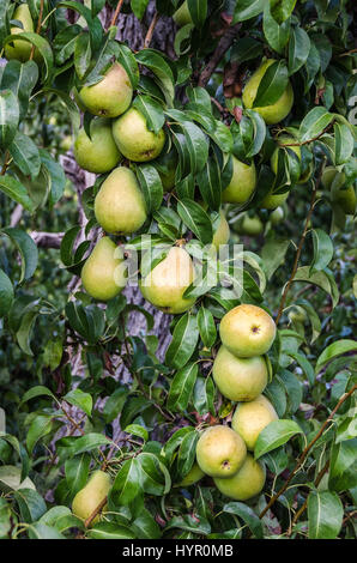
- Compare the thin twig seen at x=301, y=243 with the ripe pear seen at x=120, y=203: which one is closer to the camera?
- It's the ripe pear.
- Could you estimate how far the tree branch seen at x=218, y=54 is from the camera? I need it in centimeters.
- I'd say 133.4 cm.
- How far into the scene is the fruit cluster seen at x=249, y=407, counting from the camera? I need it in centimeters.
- About 117.7 cm from the camera.
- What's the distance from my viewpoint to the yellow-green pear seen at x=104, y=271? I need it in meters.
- Roughly 1.245 m from the viewpoint.
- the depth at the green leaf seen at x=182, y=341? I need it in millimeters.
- The green leaf seen at x=182, y=341 sits about 1194 mm away.
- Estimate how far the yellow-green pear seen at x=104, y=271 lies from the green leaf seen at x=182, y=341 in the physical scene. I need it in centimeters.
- Best guess: 14.2 cm.
